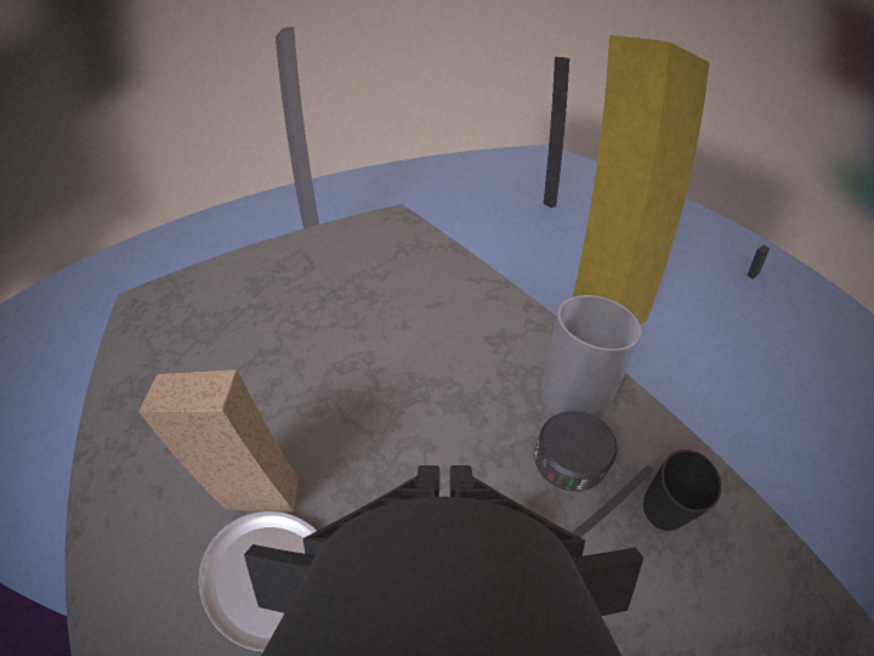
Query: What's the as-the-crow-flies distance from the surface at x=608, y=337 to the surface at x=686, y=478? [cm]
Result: 19
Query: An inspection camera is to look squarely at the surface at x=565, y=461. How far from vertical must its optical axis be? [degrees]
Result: 1
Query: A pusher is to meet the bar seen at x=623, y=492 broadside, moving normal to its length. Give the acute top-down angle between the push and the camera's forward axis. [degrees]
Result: 31
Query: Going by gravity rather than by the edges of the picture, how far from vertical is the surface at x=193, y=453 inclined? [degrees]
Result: 0
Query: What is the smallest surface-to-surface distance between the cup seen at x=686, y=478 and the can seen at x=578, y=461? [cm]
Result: 5
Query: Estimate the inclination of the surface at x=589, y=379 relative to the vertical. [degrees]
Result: 0
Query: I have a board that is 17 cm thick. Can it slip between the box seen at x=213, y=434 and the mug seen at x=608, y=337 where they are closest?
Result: Yep.
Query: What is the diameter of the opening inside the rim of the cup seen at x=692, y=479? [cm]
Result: 7
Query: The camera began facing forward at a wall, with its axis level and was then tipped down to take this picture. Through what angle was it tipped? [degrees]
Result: 39
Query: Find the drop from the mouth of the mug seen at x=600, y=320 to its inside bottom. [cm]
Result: 11
